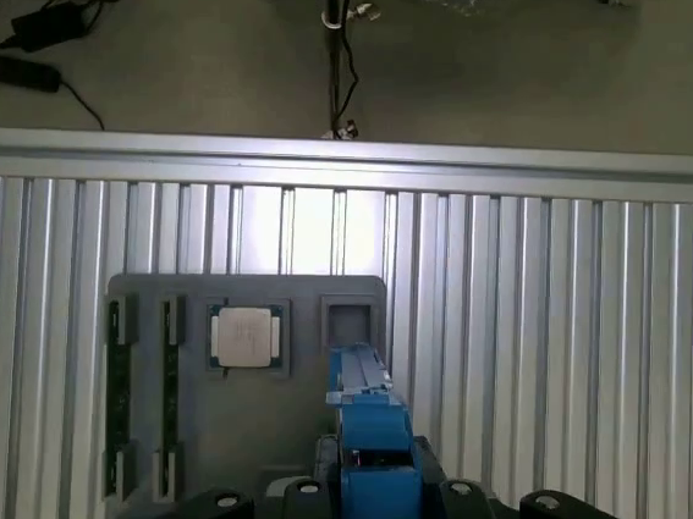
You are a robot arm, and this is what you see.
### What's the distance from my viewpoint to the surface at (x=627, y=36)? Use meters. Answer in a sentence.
The distance from the camera to the surface at (x=627, y=36) is 1.260 m.

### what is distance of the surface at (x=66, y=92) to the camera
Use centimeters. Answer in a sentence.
From the lens, the surface at (x=66, y=92) is about 118.5 cm away.

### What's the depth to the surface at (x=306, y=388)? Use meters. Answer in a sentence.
The range from the camera to the surface at (x=306, y=388) is 0.353 m.

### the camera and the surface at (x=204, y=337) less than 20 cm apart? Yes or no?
no

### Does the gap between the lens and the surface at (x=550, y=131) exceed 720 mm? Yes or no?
yes

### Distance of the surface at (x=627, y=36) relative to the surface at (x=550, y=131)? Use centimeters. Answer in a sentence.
The distance separating the surface at (x=550, y=131) and the surface at (x=627, y=36) is roughly 33.4 cm.

